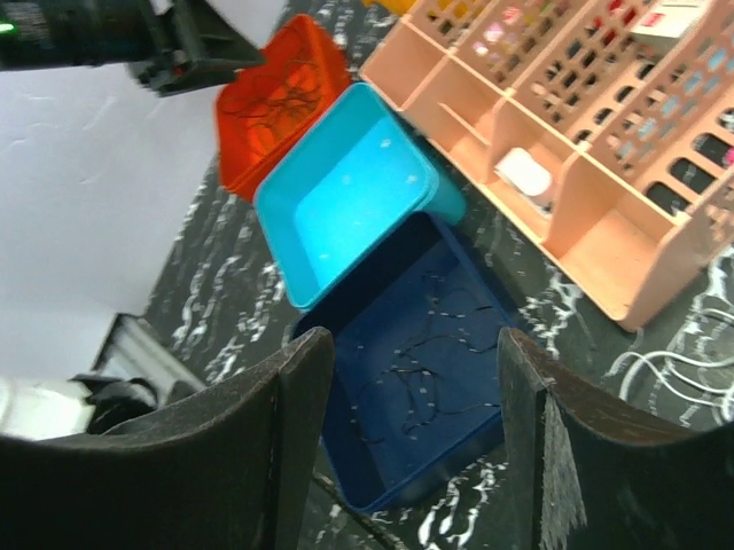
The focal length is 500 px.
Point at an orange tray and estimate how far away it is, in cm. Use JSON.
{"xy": [270, 105], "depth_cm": 69.7}
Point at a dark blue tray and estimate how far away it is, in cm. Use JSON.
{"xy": [414, 314], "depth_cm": 45.9}
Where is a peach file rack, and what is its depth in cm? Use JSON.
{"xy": [532, 79], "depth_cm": 36.2}
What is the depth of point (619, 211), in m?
0.376
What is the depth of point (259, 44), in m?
0.780
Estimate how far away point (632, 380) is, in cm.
34.3
